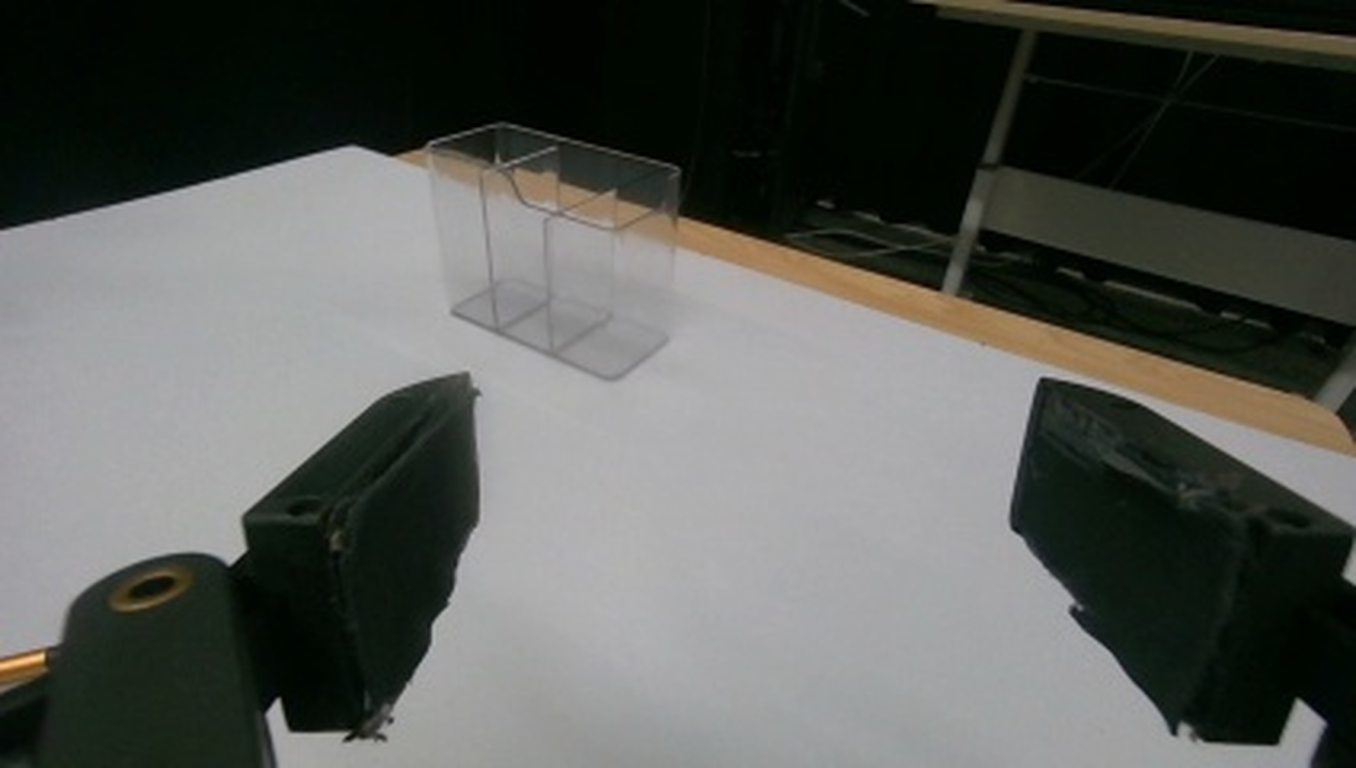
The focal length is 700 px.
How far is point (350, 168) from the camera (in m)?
0.620
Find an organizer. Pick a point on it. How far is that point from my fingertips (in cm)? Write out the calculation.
Where the fingertips would meet: pixel (731, 423), depth ≈ 11.2 cm
Organizer: pixel (561, 244), depth ≈ 34.1 cm
Ahead = object depth - fingertip depth = 34.1 - 11.2 = 22.9 cm
Right of the fingertips ≈ -6.5 cm
Down from the fingertips ≈ -7.4 cm
Distance = √(ahead² + right² + down²) = √(22.9² + (-6.5)² + (-7.4)²) = 24.9 cm
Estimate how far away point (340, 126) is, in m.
1.396
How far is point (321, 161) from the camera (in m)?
0.631
